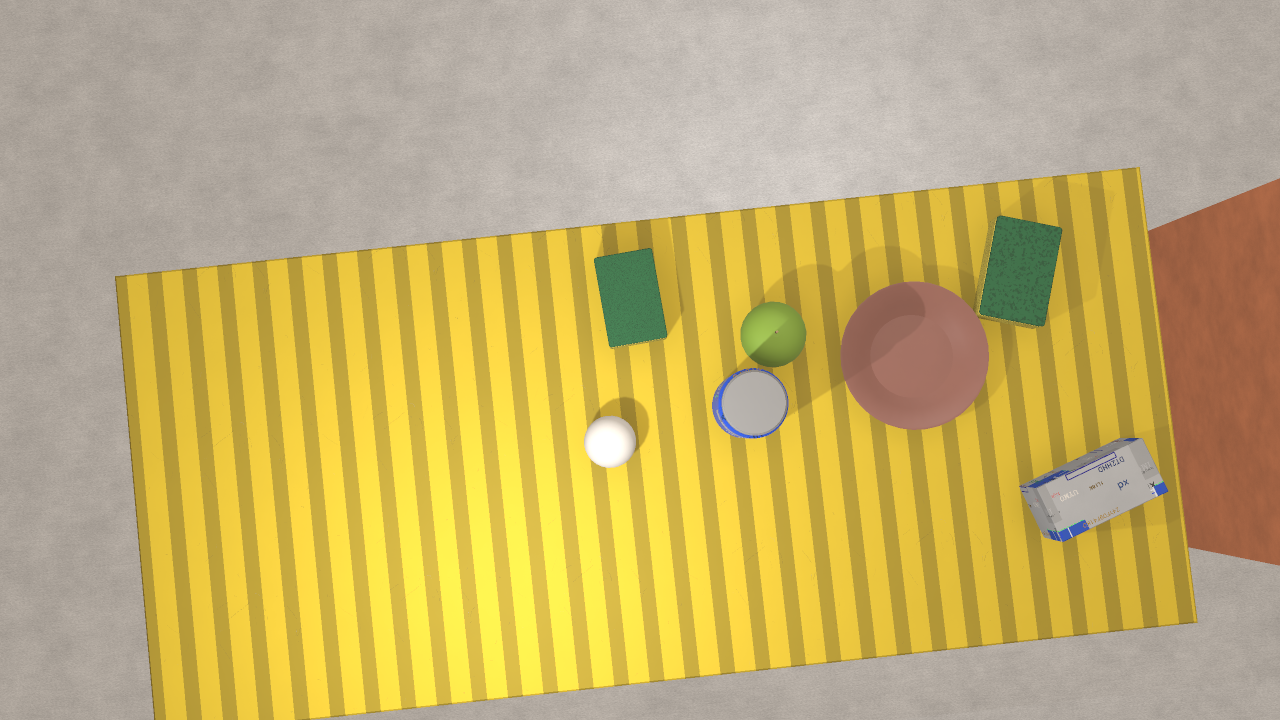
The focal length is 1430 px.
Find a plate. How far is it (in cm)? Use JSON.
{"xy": [914, 355], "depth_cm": 158.5}
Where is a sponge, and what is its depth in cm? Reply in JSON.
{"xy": [630, 298], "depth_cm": 155.3}
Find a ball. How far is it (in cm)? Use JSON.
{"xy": [610, 441], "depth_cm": 152.6}
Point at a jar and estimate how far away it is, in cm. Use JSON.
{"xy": [750, 403], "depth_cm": 144.2}
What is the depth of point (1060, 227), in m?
1.557
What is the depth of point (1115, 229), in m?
1.597
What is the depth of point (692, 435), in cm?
158.3
